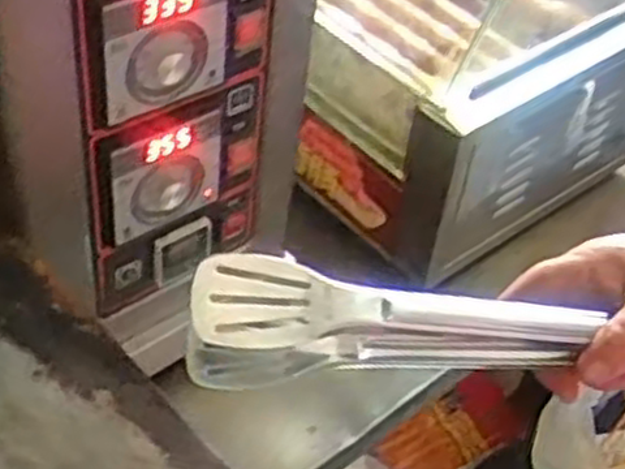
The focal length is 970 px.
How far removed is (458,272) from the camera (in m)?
0.958

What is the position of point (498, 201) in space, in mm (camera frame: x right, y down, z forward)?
(185, -33, 967)

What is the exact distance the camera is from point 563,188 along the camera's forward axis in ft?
3.441

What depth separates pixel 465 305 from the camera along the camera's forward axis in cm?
47.1

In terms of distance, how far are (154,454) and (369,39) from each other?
0.521 m

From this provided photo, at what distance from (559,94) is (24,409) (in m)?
0.573

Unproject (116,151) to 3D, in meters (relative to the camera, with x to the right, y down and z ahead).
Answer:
(-0.131, -0.055, 0.651)

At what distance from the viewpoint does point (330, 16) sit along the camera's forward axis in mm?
946

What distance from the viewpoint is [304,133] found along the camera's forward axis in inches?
39.90

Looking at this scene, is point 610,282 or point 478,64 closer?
point 610,282

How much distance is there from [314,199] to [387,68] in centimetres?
23.2

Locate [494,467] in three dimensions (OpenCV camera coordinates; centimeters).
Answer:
(25.8, 33.0, 138.4)

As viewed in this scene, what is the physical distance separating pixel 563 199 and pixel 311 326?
68.2cm

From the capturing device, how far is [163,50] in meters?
0.619

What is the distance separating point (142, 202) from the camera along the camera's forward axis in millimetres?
701

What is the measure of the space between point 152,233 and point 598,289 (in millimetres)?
352

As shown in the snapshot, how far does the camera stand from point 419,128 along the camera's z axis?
2.931ft

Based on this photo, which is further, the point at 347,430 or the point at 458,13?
the point at 458,13

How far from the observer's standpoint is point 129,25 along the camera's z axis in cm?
59.4

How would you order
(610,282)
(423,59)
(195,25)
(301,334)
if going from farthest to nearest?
(423,59), (195,25), (610,282), (301,334)

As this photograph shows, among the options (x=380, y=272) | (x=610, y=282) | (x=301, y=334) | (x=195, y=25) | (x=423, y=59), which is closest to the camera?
(x=301, y=334)

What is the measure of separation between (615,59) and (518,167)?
5.44 inches

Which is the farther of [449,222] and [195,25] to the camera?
[449,222]
